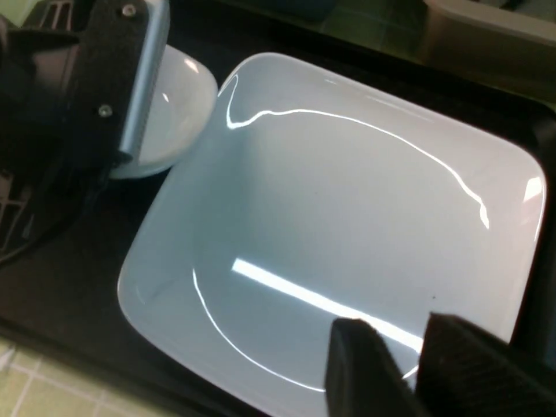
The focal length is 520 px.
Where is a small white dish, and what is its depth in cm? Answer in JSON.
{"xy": [346, 207], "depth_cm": 37.9}
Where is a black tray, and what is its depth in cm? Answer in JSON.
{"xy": [45, 303], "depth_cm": 35.8}
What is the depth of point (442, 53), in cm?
39.5
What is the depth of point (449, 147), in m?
0.386
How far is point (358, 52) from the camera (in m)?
0.421
